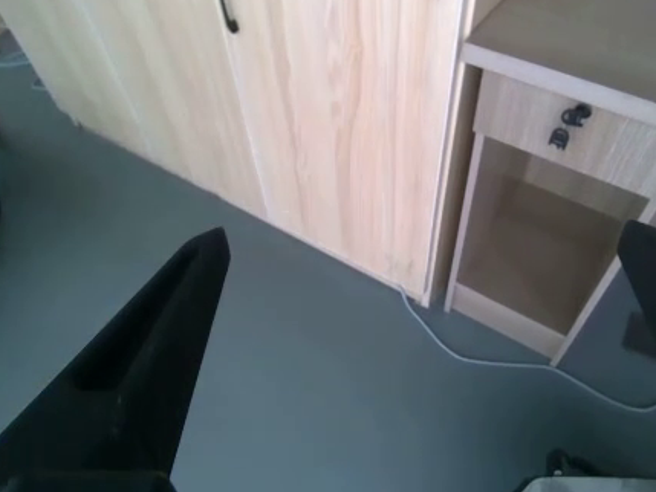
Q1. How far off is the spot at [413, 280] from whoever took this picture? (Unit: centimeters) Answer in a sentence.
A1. The distance between the lens and the spot at [413, 280] is 110.1 centimeters.

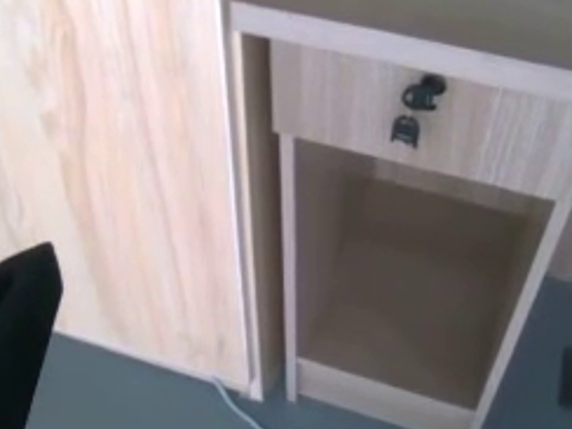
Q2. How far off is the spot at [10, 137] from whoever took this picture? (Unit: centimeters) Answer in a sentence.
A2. The distance between the lens and the spot at [10, 137] is 86.7 centimeters.

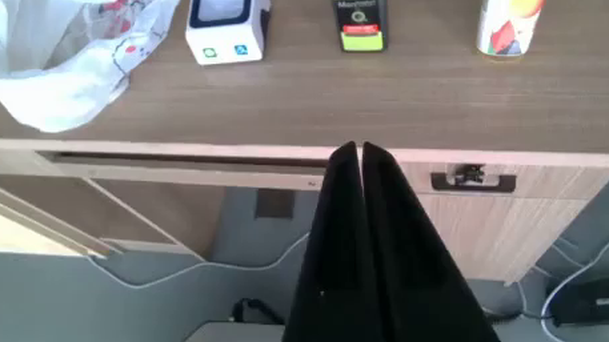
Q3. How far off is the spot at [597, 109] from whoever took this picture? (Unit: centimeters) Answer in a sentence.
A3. The distance between the lens and the spot at [597, 109] is 46.5 centimeters.

